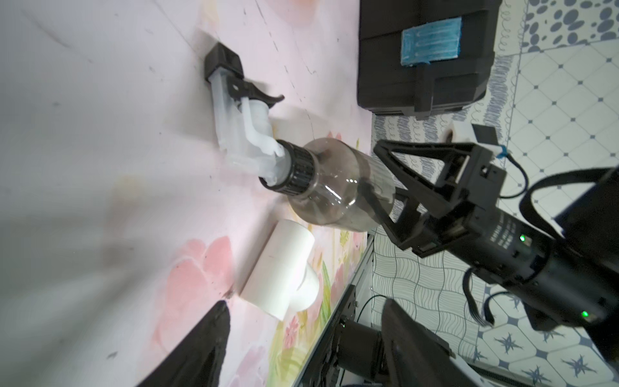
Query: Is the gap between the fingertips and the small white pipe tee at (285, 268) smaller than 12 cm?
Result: yes
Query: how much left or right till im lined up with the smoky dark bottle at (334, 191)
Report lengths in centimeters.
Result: Maybe 2.1 cm right.
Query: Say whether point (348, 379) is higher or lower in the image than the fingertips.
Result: Point (348, 379) is lower in the image.
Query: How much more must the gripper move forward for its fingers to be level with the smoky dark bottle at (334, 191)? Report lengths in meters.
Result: 0.073 m forward.
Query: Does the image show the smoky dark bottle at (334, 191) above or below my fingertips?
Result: The smoky dark bottle at (334, 191) appears above the fingertips in the image.
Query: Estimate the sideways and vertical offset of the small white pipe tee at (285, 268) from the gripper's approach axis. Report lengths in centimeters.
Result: Shift 1.4 cm left and 2.9 cm down.
